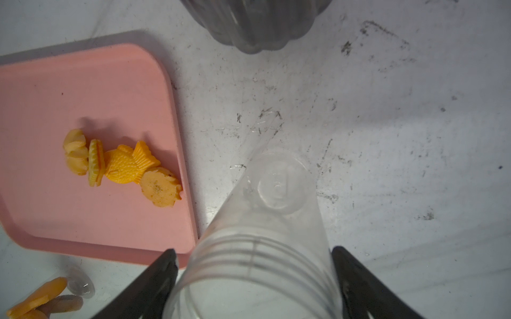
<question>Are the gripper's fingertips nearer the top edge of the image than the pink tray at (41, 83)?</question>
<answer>No.</answer>
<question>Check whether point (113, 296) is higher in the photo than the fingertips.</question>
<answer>No.</answer>
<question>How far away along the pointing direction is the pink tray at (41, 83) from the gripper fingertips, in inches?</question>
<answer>It's 5.4 in.</answer>
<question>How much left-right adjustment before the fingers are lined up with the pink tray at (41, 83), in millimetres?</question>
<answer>Roughly 226 mm to the left.</answer>
